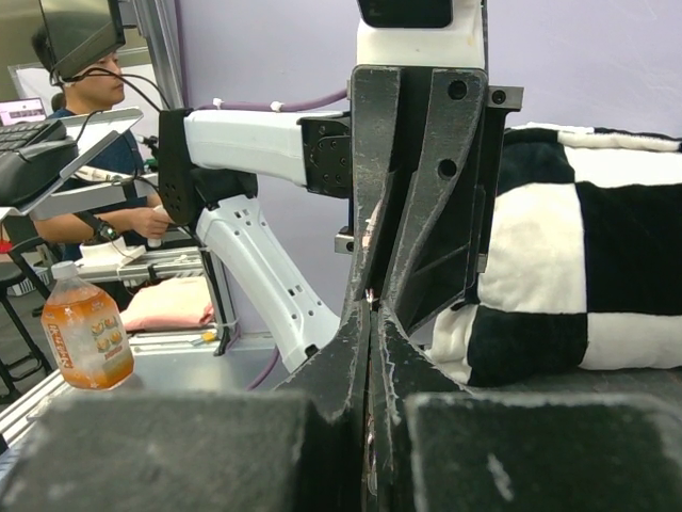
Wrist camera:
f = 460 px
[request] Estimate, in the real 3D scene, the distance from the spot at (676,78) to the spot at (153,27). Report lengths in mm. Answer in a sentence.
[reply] Between the spot at (676,78) and the spot at (153,27), the distance is 744 millimetres.
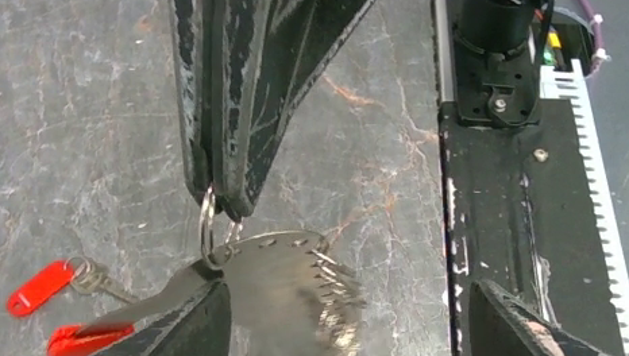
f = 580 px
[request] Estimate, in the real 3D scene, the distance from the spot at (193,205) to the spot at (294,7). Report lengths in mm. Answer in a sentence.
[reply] Between the spot at (193,205) and the spot at (294,7), the distance is 337 millimetres.
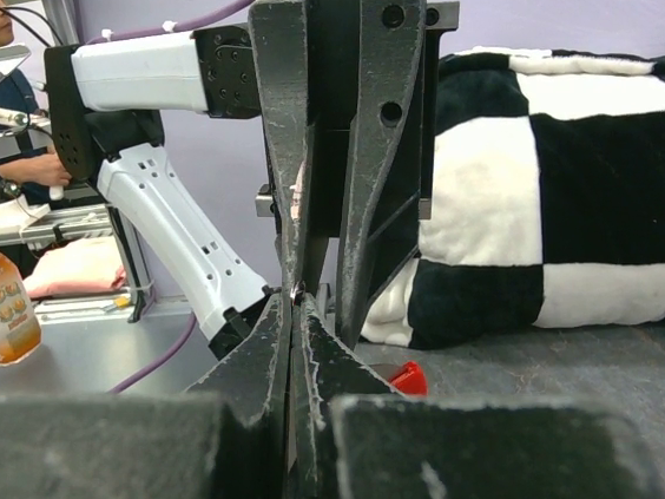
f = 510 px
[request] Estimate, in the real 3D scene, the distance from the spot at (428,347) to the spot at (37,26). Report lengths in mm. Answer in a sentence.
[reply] Between the spot at (428,347) and the spot at (37,26), the distance is 666 millimetres.
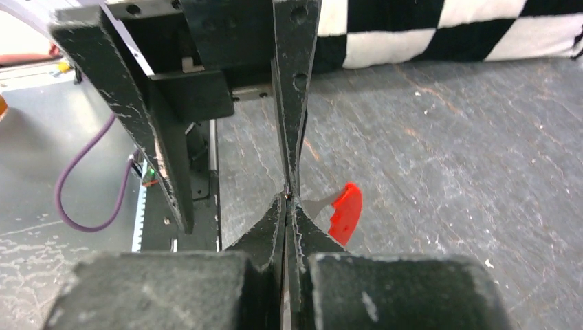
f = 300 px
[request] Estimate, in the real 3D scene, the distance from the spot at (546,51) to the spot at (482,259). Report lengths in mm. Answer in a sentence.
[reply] Between the spot at (546,51) and the spot at (482,259), the distance is 444 millimetres.
